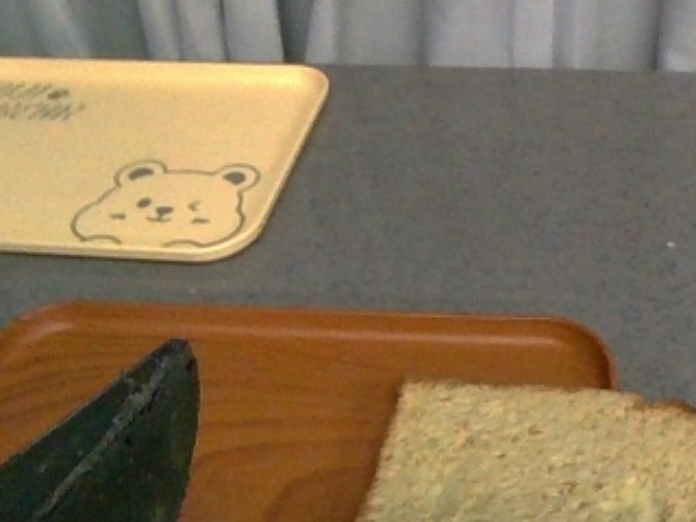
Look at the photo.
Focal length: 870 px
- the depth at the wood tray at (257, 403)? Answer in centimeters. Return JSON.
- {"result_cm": 43.0}
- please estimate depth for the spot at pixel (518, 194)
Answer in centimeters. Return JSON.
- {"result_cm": 53.8}
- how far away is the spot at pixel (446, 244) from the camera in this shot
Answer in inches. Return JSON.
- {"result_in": 20.0}
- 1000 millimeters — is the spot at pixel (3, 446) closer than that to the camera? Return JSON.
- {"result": true}
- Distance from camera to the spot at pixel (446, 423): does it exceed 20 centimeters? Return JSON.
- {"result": true}
